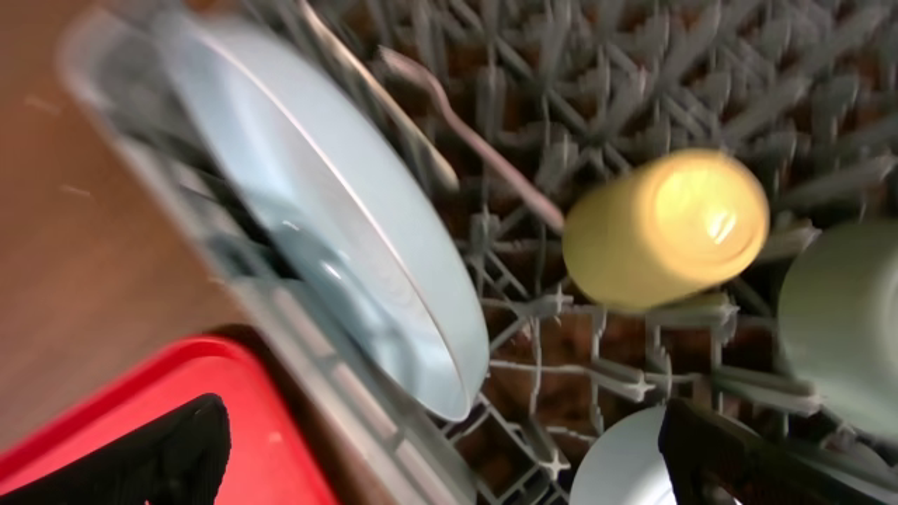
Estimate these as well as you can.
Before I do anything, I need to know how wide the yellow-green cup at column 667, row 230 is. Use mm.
Approx. 59 millimeters.
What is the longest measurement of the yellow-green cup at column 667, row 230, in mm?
Approx. 104 millimeters.
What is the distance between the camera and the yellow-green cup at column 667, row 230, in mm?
Approx. 187 millimeters.
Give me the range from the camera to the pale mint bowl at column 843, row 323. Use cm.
Approx. 21.0 centimeters.
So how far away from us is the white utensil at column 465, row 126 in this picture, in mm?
Approx. 286 millimeters.
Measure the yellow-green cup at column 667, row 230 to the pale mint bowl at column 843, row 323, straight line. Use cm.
Approx. 10.6 centimeters.
